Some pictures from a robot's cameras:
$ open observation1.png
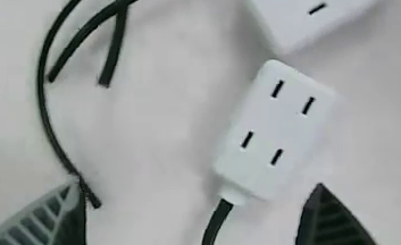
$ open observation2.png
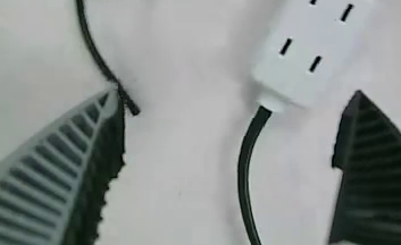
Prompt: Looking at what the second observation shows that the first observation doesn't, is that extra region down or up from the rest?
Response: Down

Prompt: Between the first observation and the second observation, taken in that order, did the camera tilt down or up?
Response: Down

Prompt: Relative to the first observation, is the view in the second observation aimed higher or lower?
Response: Lower

